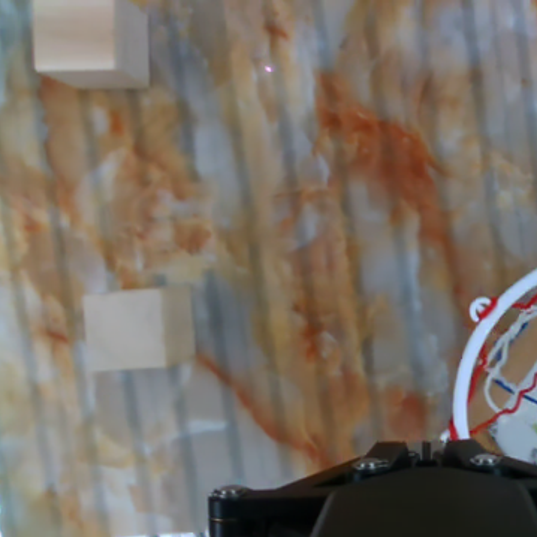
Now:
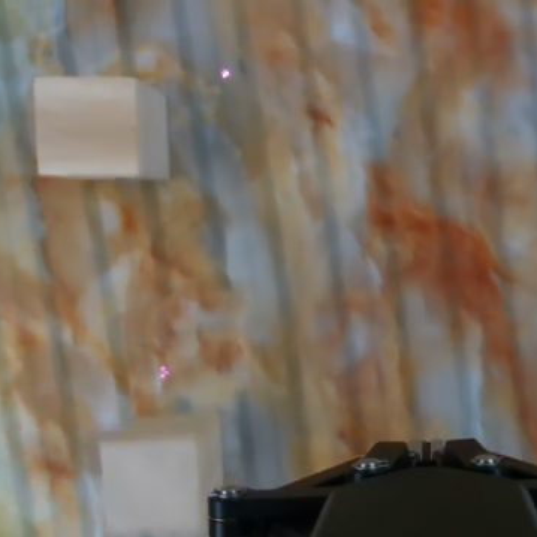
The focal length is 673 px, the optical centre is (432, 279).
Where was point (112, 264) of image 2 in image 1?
[102, 160]
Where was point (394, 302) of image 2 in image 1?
[341, 193]
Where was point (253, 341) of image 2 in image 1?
[219, 227]
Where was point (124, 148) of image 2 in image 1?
[104, 47]
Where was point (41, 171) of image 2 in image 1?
[37, 69]
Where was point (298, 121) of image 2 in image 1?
[257, 35]
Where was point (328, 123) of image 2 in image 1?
[283, 36]
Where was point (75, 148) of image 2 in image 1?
[65, 49]
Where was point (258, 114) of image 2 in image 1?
[223, 30]
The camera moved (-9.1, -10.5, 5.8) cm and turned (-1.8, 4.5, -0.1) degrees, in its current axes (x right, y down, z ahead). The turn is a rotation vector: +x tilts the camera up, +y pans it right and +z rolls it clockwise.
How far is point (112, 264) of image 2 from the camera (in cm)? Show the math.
In image 1: (102, 160)
Lens distortion: small
Without the rotation = (102, 160) rotated by (1.8, -4.5, 0.1) degrees = (32, 132)
Disparity in y = 132 - 264 = -132 px
Pixels from centre = 132 - 279 = -147 px
Depth = (focal length * move down - pixels from centre * move ahead) / disparity = (673 * (-10.5) - (-147) * 5.8) / (-132) = (-7066.5 - (-852.6)) / (-132) = -6213.9 / (-132) = 47.1 cm
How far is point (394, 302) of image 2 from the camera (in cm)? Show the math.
In image 1: (341, 193)
Lens distortion: small
Without the rotation = (341, 193) rotated by (1.8, -4.5, 0.1) degrees = (286, 170)
Disparity in y = 170 - 302 = -132 px
Pixels from centre = 170 - 279 = -109 px
Depth = (focal length * move down - pixels from centre * move ahead) / disparity = (673 * (-10.5) - (-109) * 5.8) / (-132) = (-7066.5 - (-632.2)) / (-132) = -6434.3 / (-132) = 48.7 cm
